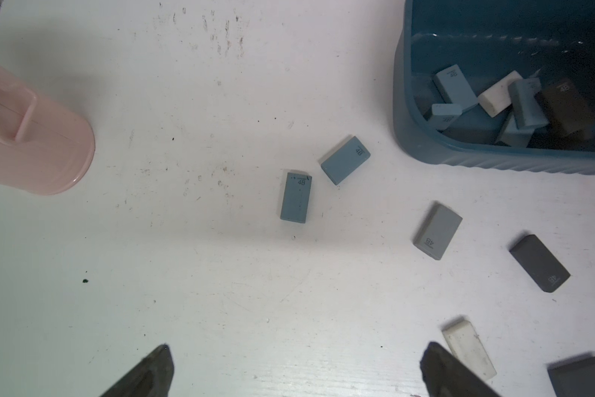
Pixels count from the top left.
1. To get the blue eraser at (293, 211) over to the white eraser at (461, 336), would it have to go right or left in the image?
right
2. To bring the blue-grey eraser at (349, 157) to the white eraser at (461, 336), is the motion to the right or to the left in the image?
right
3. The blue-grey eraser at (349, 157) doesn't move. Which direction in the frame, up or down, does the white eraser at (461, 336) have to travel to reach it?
up
